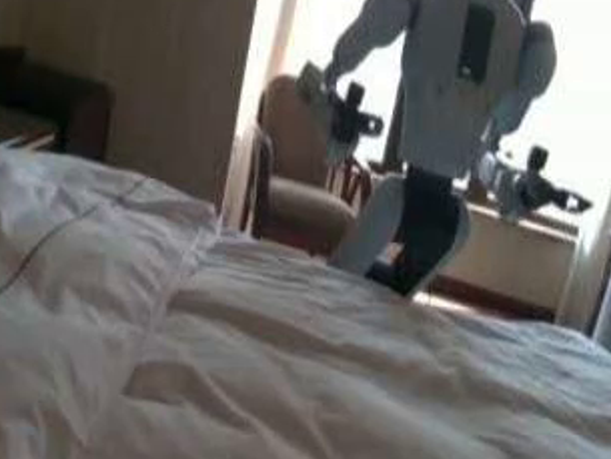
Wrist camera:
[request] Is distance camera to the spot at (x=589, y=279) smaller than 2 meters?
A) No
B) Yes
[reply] A
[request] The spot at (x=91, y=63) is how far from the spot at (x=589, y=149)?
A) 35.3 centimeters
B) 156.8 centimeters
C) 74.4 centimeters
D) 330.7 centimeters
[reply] D
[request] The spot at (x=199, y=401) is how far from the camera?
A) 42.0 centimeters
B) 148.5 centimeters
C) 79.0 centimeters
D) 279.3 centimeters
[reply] C
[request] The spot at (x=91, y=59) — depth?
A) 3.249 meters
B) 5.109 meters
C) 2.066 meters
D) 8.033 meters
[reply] A
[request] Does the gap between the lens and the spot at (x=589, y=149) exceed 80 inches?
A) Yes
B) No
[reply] A
